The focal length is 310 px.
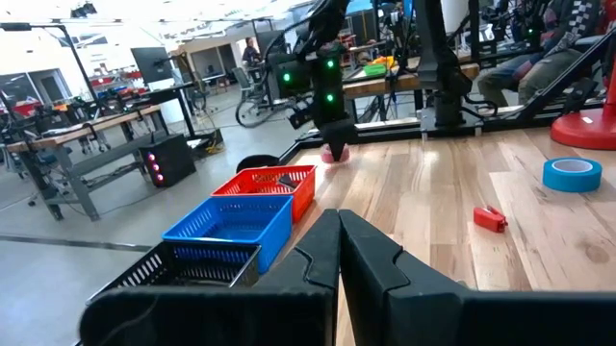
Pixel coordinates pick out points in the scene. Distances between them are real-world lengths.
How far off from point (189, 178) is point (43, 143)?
1336 mm

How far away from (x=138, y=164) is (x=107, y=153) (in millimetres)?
405

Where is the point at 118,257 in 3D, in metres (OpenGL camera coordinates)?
(-1.390, -0.589, -2.243)

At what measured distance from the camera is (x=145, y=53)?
11.414 ft

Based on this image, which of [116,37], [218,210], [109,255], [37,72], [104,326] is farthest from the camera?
[116,37]

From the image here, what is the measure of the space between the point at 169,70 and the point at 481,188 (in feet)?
12.921

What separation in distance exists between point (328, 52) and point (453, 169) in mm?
296

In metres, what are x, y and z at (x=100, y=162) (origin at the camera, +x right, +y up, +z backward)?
(-2.132, 0.133, -3.141)

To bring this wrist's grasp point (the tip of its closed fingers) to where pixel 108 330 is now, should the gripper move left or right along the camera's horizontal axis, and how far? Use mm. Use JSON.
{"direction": "left", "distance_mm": 34}

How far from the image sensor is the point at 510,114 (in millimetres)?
643

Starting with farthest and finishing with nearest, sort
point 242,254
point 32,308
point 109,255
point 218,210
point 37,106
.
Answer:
1. point 37,106
2. point 109,255
3. point 32,308
4. point 218,210
5. point 242,254

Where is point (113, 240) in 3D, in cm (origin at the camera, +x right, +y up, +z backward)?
(-161.0, -52.9, -252.2)

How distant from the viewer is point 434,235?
382 mm

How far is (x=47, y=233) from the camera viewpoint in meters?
2.978

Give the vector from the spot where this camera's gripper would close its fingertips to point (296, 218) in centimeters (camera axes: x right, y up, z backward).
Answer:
(-3.1, -4.7, -37.0)

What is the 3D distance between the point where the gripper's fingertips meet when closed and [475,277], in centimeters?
26.4

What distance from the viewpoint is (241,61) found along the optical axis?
17.021ft

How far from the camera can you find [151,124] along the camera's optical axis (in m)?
3.631

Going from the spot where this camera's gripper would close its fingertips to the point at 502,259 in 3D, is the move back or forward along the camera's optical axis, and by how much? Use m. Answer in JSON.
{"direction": "forward", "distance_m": 0.212}

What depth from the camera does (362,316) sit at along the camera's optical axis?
0.249 feet

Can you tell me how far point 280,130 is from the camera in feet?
15.475

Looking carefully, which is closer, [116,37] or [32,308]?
[32,308]

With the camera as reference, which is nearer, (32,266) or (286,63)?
(286,63)

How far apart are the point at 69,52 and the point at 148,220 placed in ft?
9.516

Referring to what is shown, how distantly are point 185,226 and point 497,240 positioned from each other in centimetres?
40.0

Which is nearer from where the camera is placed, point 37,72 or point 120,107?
point 120,107

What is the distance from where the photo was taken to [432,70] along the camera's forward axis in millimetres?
634
